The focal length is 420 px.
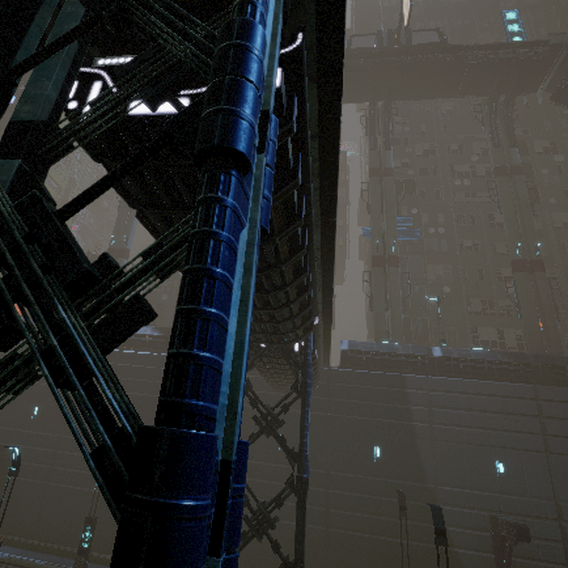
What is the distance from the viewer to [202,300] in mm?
2385

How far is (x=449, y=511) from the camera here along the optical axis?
84.9 ft

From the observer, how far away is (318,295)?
16.3 m

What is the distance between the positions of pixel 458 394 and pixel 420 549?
8.60m

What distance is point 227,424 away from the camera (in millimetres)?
2910

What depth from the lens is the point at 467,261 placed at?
140 ft

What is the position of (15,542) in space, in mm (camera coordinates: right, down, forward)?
(-16287, 15427, 25604)

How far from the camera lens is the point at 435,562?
25.1 metres

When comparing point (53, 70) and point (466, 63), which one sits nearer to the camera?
point (53, 70)

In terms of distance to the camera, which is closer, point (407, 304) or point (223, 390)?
point (223, 390)

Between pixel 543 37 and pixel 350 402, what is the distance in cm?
5260

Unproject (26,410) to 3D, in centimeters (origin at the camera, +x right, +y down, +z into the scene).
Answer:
(-1863, 904, 2966)

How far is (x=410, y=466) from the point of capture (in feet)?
88.3

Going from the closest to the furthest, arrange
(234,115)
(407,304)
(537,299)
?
(234,115) < (537,299) < (407,304)

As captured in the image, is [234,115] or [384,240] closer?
[234,115]

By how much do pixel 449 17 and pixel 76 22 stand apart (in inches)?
2545

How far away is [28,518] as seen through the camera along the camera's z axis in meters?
27.2

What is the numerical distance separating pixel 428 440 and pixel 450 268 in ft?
66.3

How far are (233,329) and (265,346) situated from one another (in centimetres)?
1497

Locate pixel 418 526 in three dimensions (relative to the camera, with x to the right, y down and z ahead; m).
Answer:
(7.13, 13.09, 25.71)

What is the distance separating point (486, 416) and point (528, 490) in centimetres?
392

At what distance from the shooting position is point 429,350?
98.8ft

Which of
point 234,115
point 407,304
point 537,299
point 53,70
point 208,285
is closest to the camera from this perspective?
point 208,285
